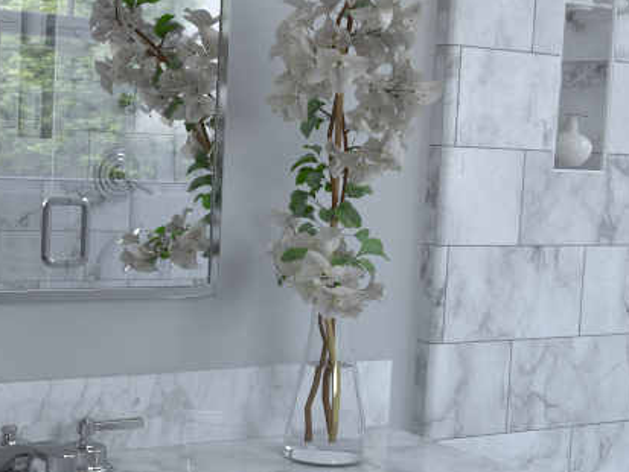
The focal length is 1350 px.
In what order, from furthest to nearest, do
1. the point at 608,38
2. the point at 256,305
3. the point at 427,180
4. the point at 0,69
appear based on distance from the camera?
the point at 608,38 > the point at 427,180 > the point at 256,305 > the point at 0,69

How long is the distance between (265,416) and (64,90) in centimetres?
60

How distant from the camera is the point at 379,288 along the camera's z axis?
178cm

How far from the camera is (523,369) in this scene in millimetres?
4785

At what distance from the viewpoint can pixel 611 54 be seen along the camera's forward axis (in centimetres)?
518

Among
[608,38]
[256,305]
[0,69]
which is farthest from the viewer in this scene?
[608,38]

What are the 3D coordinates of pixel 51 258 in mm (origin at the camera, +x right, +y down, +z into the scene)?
(-360, 30, 1827)

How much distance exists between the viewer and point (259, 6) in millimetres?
2023

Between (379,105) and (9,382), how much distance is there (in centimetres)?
62

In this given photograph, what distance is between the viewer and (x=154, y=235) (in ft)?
6.30

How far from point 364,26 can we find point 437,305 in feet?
2.07

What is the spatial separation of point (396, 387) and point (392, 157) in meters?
0.53

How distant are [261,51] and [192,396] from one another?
0.53 metres

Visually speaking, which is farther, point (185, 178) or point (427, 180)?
point (427, 180)

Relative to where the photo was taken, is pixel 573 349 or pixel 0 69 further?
pixel 573 349

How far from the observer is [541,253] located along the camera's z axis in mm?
4941

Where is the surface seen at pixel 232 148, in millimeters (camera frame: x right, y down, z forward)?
(-123, -130, 2015)

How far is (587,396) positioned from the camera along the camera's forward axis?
183 inches

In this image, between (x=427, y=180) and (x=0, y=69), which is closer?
(x=0, y=69)

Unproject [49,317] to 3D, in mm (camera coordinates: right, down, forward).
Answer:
(-369, 113, 1861)

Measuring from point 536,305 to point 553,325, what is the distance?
10 cm

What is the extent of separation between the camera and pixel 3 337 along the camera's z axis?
1824 mm

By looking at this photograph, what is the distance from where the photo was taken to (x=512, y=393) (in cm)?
477
